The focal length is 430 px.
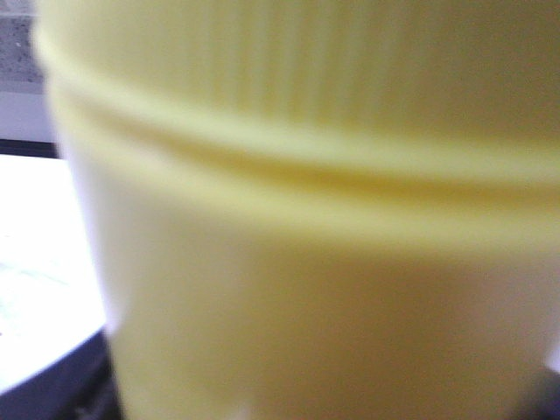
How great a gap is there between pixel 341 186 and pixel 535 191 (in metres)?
0.084

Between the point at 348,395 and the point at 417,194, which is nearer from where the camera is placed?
the point at 348,395

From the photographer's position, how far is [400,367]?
3.74 inches

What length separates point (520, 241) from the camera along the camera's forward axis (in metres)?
0.180

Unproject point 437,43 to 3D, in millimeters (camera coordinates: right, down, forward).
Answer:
(63, -62, 172)

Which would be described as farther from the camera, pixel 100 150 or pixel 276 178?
pixel 100 150

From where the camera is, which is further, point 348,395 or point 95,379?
point 348,395

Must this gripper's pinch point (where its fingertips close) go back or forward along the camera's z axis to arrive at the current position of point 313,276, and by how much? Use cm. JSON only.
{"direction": "forward", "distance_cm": 1.8}

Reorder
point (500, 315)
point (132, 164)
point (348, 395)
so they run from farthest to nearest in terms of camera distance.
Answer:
1. point (132, 164)
2. point (500, 315)
3. point (348, 395)

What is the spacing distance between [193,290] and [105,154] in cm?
12.9

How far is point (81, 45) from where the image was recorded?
0.222 m

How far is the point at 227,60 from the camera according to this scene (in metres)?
0.192

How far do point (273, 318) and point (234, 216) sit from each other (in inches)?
2.38

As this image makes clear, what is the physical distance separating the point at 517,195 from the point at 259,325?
0.453 ft

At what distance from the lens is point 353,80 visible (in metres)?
0.185

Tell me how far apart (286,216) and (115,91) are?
0.390 ft

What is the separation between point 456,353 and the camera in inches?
3.09

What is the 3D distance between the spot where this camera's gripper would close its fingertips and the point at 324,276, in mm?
24

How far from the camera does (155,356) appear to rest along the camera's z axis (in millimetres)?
92

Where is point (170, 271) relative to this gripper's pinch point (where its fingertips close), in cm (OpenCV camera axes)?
(-4.1, -0.7, 3.6)

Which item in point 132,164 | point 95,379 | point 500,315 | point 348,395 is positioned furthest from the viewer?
point 132,164

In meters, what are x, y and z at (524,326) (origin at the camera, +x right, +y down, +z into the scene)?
(0.099, 0.051, 0.173)

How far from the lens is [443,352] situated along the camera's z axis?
8.2 cm

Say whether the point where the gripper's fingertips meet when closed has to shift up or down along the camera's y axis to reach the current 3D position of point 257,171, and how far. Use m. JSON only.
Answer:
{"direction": "up", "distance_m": 0.044}

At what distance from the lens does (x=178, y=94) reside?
20.6 cm

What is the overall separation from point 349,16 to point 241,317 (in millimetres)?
130

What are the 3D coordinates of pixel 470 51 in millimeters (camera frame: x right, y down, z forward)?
(76, -58, 171)
